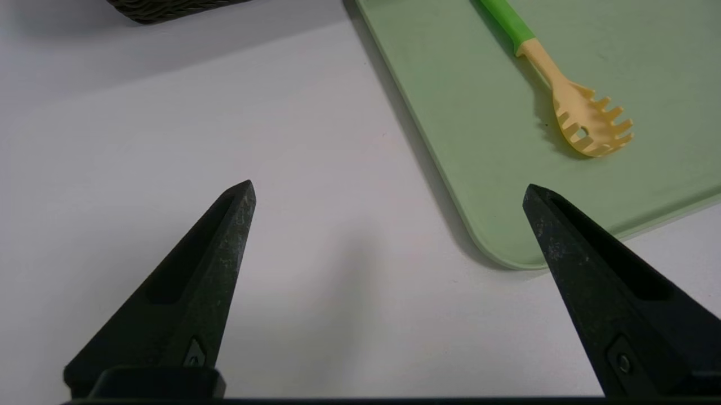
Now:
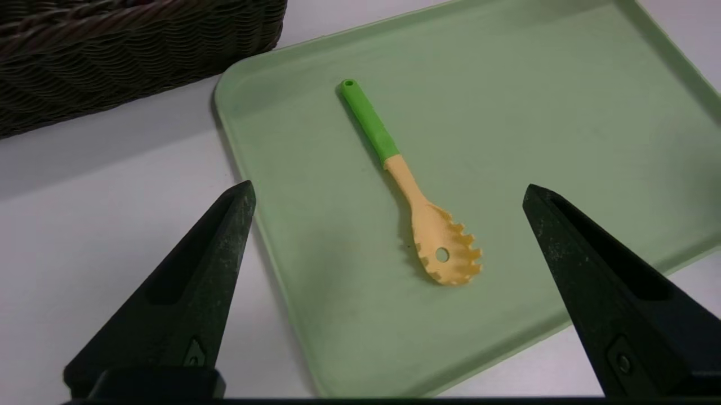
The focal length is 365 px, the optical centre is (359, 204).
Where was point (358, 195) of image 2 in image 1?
[492, 78]
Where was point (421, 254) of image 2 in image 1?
[564, 126]
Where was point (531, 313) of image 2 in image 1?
[677, 190]
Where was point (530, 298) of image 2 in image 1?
[675, 176]
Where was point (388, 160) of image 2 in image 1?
[525, 43]
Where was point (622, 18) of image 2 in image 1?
out of view
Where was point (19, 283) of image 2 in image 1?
[179, 145]
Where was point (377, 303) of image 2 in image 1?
[520, 173]
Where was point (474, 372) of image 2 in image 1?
[626, 236]
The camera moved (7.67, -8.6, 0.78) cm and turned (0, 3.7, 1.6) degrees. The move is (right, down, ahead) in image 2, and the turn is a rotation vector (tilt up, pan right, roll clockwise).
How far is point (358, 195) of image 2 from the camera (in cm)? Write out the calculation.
Same point in image 1: (492, 78)
Lens distortion: small
Without the rotation = (492, 78) rotated by (0, -3.7, -1.6) degrees = (462, 77)
Disparity in y = 77 − 195 = -118 px
Pixels from centre = 77 − 204 = -127 px
Depth = (focal length × move down − pixels from centre × move ahead) ÷ disparity = (365 × (-8.6) − (-127) × 0.78) ÷ (-118) = (-3139 − (-99.06)) ÷ (-118) = -3039.94 ÷ (-118) = 25.8 cm
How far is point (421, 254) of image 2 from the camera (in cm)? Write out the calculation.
Same point in image 1: (564, 126)
Lens distortion: small
Without the rotation = (564, 126) rotated by (0, -3.7, -1.6) degrees = (532, 123)
Disparity in y = 123 − 254 = -131 px
Pixels from centre = 123 − 204 = -81 px
Depth = (focal length × move down − pixels from centre × move ahead) ÷ disparity = (365 × (-8.6) − (-81) × 0.78) ÷ (-131) = (-3139 − (-63.18)) ÷ (-131) = -3075.82 ÷ (-131) = 23.5 cm
